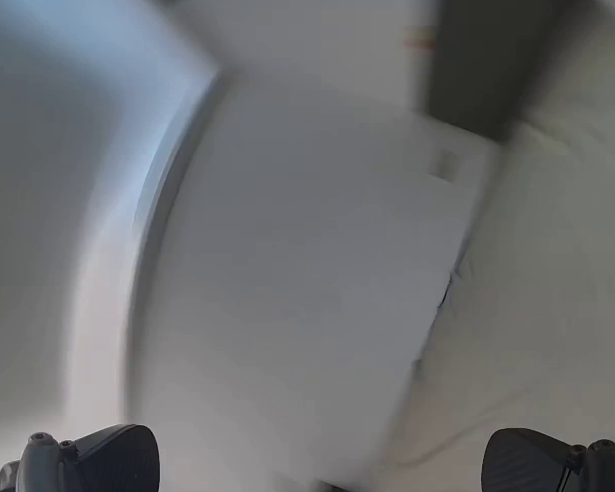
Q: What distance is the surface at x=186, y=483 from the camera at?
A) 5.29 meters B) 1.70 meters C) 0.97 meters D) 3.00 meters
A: B) 1.70 meters
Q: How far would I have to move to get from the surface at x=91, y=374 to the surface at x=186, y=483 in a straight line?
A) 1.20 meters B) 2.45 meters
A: A) 1.20 meters
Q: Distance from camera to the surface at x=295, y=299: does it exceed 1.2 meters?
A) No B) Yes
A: B) Yes
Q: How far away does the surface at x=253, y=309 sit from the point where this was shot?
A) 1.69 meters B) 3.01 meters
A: A) 1.69 meters
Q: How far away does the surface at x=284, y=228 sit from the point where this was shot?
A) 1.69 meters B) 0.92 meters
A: A) 1.69 meters
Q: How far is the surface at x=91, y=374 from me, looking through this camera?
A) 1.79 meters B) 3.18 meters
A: A) 1.79 meters
